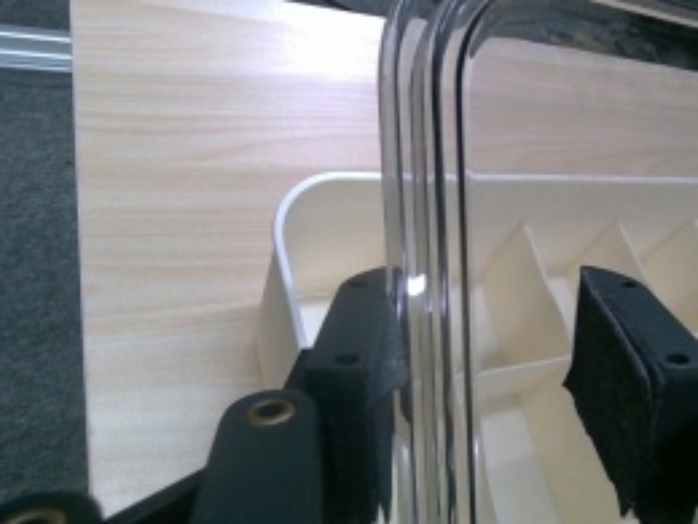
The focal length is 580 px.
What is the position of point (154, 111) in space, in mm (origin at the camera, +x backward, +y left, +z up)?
(-282, 87, 68)

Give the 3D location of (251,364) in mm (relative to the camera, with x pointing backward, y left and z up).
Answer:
(-236, 37, -40)

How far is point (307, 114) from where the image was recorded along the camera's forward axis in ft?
1.02

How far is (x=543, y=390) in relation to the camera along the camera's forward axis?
24.2cm

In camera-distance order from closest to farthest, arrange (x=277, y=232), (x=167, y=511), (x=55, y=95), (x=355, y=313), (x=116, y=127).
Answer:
(x=167, y=511) → (x=355, y=313) → (x=277, y=232) → (x=116, y=127) → (x=55, y=95)

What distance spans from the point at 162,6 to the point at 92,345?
184mm

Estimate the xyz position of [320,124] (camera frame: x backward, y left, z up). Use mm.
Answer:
(-308, 13, 70)

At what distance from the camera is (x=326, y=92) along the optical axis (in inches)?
12.63

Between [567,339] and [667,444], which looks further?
[567,339]

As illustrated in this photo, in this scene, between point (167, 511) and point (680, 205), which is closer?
point (167, 511)

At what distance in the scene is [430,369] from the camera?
0.276 feet

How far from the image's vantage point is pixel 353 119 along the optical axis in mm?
317

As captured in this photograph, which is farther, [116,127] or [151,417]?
[116,127]

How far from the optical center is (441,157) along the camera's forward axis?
3.28 inches

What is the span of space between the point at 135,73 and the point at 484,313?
0.20 m

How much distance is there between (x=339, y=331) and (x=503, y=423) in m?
0.19

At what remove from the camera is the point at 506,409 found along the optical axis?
253 millimetres

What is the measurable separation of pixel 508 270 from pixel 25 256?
0.82 meters

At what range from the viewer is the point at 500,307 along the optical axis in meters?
0.27

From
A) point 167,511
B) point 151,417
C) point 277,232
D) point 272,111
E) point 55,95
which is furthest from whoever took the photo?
point 55,95

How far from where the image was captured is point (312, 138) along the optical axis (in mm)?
302

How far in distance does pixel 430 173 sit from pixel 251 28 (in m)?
0.28

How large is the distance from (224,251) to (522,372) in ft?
0.44
